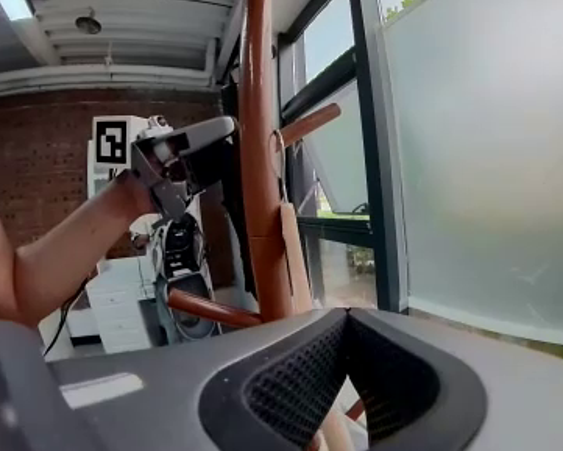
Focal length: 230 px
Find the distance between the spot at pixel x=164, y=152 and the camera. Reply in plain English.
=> In this image, the depth of the spot at pixel x=164, y=152 is roughly 0.287 m.
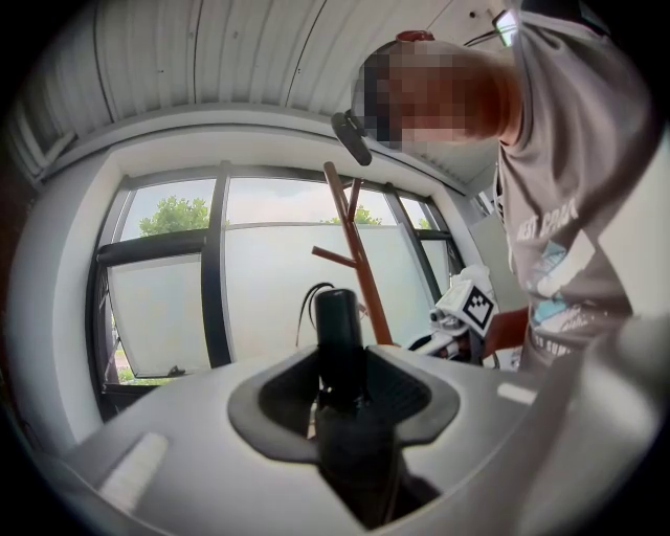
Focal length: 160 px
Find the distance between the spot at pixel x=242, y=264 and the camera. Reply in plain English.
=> In this image, the depth of the spot at pixel x=242, y=264 is roughly 0.852 m.
